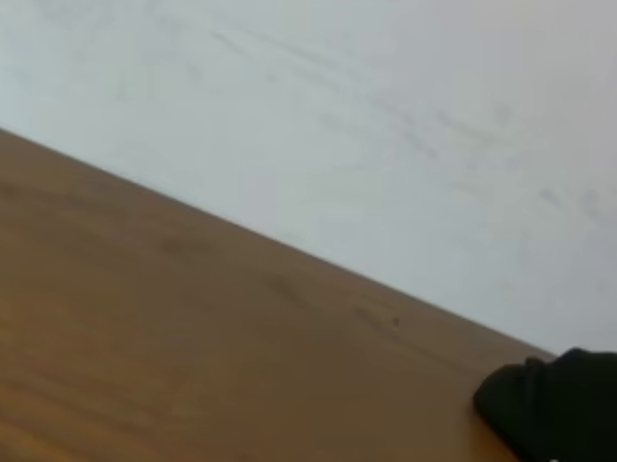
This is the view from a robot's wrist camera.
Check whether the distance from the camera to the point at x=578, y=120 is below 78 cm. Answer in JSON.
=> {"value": true}
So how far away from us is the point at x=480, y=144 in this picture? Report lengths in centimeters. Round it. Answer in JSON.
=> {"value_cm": 62}
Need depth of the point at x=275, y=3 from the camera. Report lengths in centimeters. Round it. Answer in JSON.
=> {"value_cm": 56}
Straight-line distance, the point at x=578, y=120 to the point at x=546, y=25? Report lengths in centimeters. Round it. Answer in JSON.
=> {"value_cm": 8}
